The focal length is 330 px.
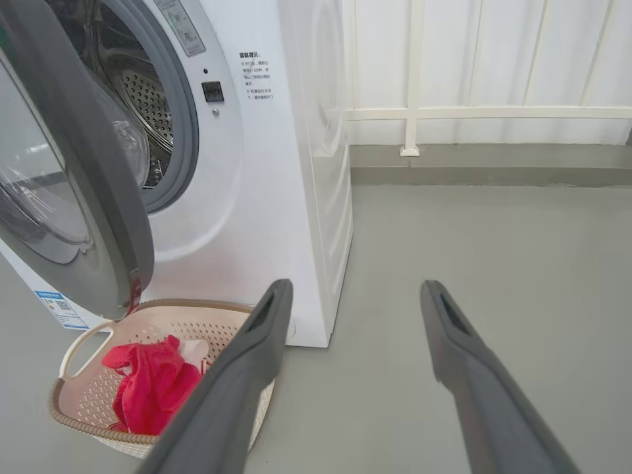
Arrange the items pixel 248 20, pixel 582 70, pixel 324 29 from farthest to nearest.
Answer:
pixel 582 70 > pixel 324 29 > pixel 248 20

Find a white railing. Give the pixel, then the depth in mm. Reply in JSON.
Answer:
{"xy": [517, 112], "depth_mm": 1125}

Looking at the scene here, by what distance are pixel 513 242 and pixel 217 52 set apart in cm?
84.8

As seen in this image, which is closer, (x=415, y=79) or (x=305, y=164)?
(x=305, y=164)

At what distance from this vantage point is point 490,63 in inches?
44.16

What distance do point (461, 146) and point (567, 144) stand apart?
0.42 meters

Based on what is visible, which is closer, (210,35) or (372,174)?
(210,35)

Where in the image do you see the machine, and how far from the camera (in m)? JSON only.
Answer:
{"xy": [267, 198], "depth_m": 0.440}

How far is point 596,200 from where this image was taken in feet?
3.28

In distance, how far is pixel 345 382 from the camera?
1.832 feet

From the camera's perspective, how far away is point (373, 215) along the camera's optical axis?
3.520 feet

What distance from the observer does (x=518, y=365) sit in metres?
0.53

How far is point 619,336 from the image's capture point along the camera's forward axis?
55.2cm

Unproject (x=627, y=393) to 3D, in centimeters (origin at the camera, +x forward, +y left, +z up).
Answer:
(45.6, -51.4, -25.7)

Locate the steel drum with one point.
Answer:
(142, 106)

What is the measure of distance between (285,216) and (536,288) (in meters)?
0.62

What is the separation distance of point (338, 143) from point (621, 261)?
0.77 metres

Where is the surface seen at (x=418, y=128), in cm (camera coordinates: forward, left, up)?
(135.7, -42.7, 45.4)

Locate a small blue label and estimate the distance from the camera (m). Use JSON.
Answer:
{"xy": [60, 308], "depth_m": 0.688}

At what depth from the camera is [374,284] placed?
0.78 m

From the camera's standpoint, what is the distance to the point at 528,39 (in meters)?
1.06
